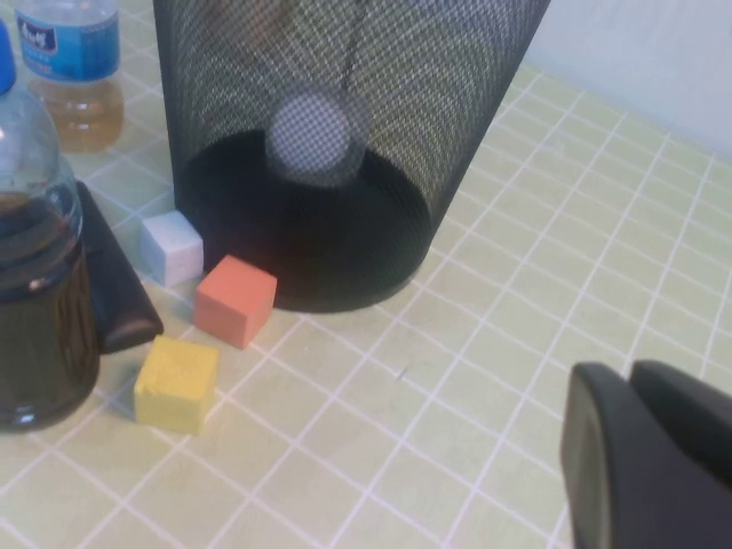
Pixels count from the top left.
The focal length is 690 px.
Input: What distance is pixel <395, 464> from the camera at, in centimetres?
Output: Its depth is about 40.1cm.
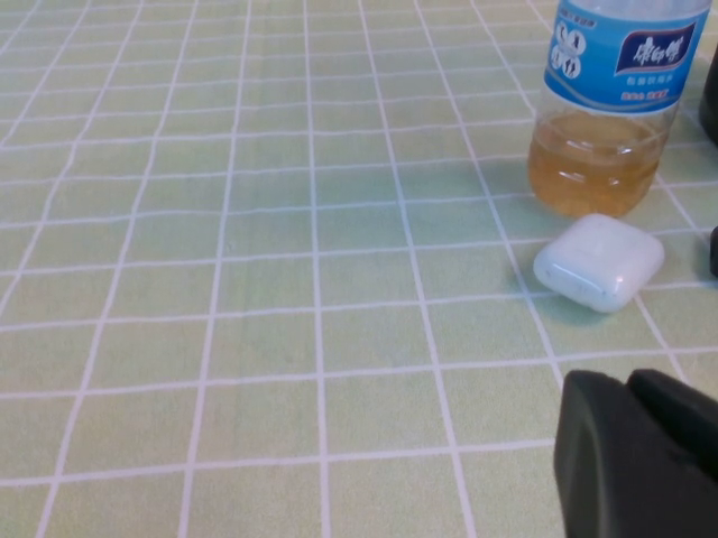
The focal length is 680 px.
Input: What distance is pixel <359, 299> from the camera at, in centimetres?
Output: Its depth is about 31.4cm.
